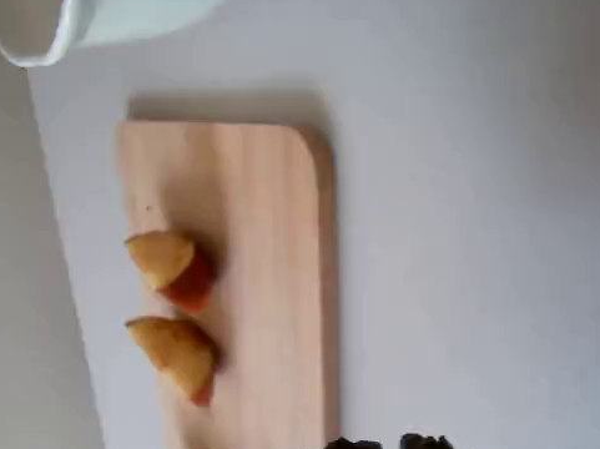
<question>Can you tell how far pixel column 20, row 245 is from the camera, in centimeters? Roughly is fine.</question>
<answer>37</answer>
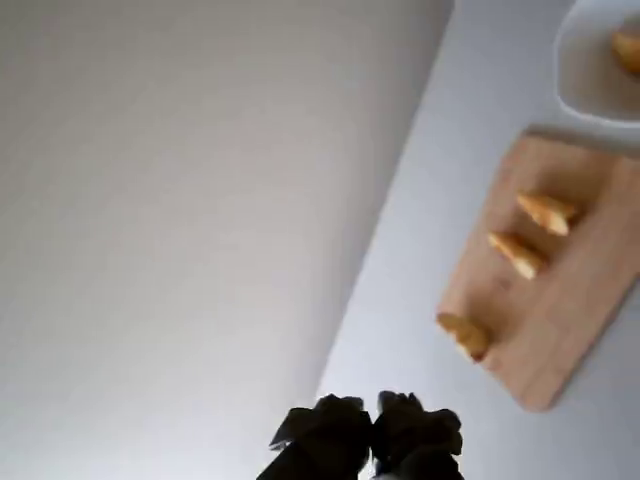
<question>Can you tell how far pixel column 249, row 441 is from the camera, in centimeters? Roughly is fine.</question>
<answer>66</answer>
